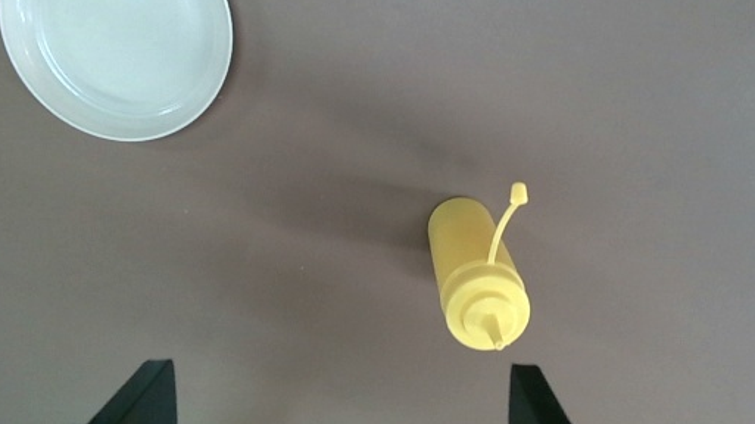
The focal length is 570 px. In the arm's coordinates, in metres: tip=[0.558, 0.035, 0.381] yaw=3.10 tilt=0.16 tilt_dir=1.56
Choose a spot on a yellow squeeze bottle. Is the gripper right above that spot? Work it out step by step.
Yellow squeeze bottle: pixel (484, 301)
Going straight down, the gripper lands at: (366, 121)
Gap right in the image ≈ 0.084 m
Gap up in the image ≈ -0.097 m
Image right, in the arm's axes = (cos(yaw), sin(yaw)) = (cos(3.10), sin(3.10)) = (-0.999, 0.042)
Image up, in the arm's axes = (-sin(yaw), cos(yaw)) = (-0.042, -0.999)
Move = gap right × image right + gap up × image up = 0.084 × (-0.999, 0.042) + (-0.097) × (-0.042, -0.999) = (-0.080, 0.100) m
New position = tip + move = (0.558, 0.035) + (-0.080, 0.100) = (0.478, 0.135) m
Length of the move = √((-0.080)² + 0.100²) = 0.128 m
Lined up (within 0.02 m)? 0.128 ≥ 0.02, so no
